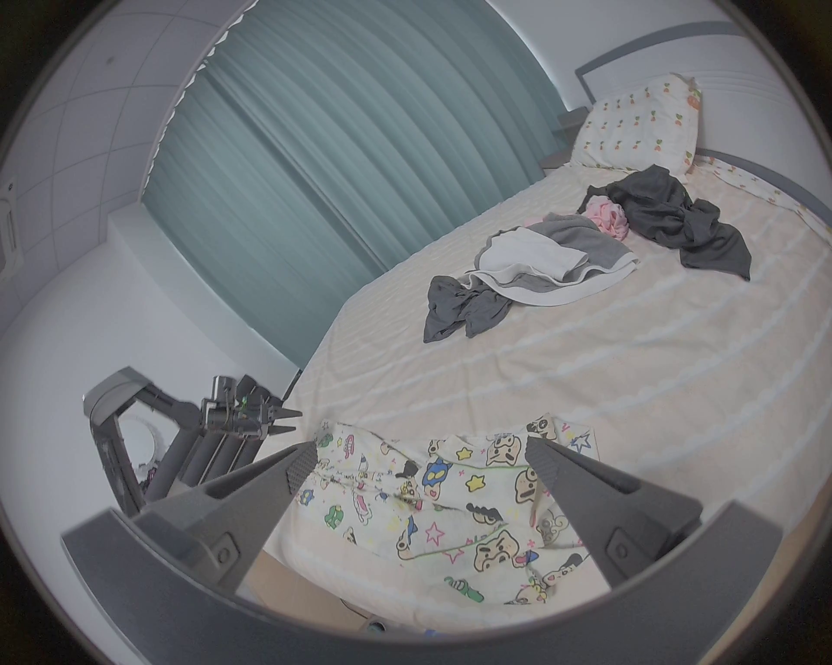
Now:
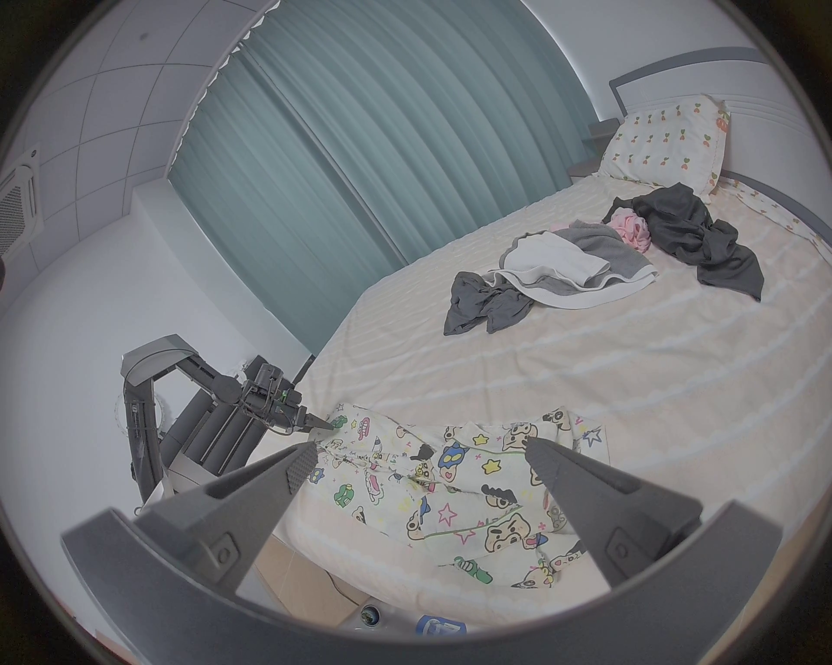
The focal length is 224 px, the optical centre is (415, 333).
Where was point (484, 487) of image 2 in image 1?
[469, 506]
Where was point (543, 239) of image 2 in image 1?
[517, 235]
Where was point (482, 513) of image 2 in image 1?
[469, 531]
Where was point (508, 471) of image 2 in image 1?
[492, 488]
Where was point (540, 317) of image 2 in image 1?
[519, 317]
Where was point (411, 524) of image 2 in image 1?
[400, 543]
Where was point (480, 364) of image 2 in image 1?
[461, 371]
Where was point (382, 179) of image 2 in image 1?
[355, 187]
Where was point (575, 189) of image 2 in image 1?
[548, 181]
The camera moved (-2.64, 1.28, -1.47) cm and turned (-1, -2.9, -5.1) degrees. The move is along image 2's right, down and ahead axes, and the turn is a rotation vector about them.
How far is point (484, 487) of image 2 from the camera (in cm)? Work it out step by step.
Same point in image 1: (469, 506)
Lens distortion: too large to triangulate
Depth by eye ≈ 21.5 cm
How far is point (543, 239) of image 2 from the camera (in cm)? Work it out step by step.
Same point in image 1: (517, 235)
Lens distortion: too large to triangulate
Depth by eye ≈ 46.4 cm
